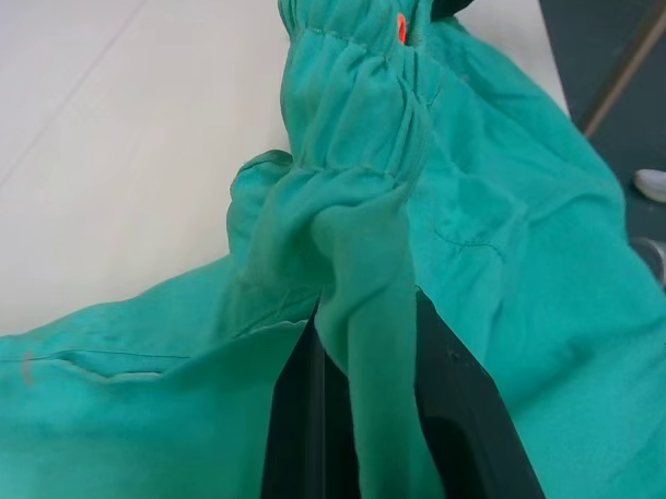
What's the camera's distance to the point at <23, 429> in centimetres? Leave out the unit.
14.7

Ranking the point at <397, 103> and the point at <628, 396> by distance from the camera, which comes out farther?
point at <628, 396>

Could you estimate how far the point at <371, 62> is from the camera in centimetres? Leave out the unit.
8.8

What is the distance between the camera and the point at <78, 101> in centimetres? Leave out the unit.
30.8

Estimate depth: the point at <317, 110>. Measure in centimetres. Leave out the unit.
8.3

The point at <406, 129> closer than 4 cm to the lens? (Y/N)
N

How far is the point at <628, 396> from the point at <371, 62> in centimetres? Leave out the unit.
12.0

